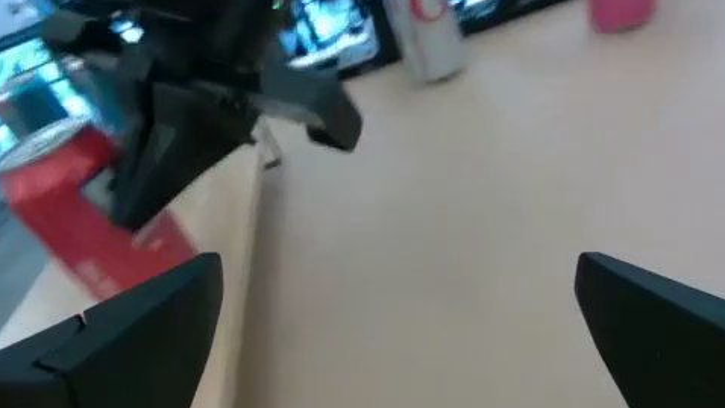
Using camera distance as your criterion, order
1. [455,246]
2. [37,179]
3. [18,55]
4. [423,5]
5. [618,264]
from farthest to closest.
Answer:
[18,55], [423,5], [455,246], [37,179], [618,264]

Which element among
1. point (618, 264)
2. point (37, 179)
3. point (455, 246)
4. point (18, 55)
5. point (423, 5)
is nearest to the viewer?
point (618, 264)

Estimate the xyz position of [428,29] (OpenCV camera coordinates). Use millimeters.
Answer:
(70, -187, 522)

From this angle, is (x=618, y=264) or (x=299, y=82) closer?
(x=618, y=264)

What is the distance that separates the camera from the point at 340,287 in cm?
35.7

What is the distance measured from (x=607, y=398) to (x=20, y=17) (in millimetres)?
3473

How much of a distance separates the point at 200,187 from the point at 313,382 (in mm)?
221

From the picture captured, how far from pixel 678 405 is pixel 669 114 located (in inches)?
14.59

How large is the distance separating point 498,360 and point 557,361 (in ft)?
0.100

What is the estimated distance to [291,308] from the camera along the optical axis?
1.167ft

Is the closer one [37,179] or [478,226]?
[37,179]

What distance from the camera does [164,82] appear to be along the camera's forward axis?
0.238 m

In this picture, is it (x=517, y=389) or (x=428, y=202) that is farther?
(x=428, y=202)

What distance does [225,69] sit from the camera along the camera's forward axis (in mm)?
248

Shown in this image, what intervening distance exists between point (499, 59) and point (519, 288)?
0.343 meters

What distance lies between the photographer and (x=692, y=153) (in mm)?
343

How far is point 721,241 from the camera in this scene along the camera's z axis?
0.927ft

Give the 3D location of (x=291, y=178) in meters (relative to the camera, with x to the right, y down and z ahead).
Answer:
(-0.073, -0.027, 0.507)

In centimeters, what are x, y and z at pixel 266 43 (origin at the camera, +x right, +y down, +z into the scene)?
(-4.9, -8.1, 24.5)

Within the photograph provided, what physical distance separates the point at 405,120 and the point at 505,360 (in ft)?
1.013

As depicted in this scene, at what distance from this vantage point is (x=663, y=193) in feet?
1.062

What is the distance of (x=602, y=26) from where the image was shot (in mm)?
511

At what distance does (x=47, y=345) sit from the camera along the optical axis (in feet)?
0.215
